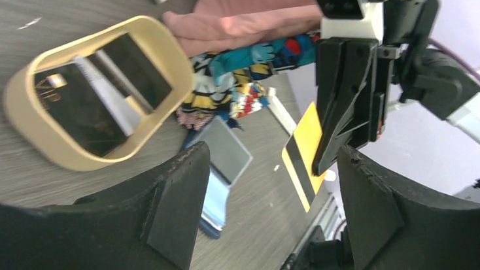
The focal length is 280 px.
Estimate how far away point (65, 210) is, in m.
0.055
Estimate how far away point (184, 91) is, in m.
0.351
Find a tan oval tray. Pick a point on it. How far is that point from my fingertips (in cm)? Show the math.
Where the fingertips would meet: pixel (272, 148), depth ≈ 14.9 cm
Tan oval tray: pixel (31, 119), depth ≈ 20.0 cm
Ahead = object depth − fingertip depth = 20.0 − 14.9 = 5.1 cm
Right of the fingertips ≈ -17.3 cm
Down from the fingertips ≈ -1.4 cm
Distance = √(ahead² + right² + down²) = √(5.1² + (-17.3)² + (-1.4)²) = 18.1 cm
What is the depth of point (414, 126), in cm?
77.2
